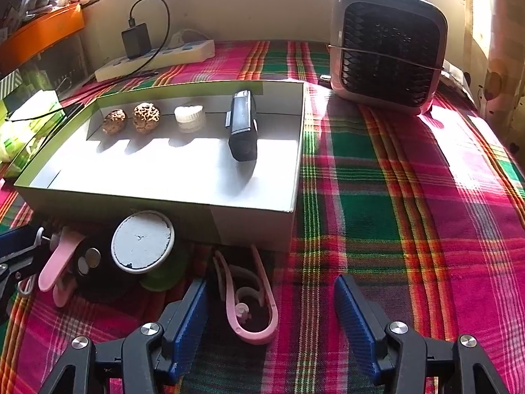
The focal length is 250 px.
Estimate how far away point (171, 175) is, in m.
0.18
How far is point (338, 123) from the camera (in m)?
0.22
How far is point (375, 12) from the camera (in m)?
0.16
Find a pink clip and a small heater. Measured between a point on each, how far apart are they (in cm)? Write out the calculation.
Pink clip: at (237, 311), depth ≈ 11.3 cm
Small heater: at (388, 40), depth ≈ 17.4 cm
Difference in the image plane ≈ 24.1 cm
Depth difference = 17.4 - 11.3 = 6.1 cm
Distance = √(difference in the image plane² + depth difference²) = √(24.1² + 6.1²) = 24.9 cm
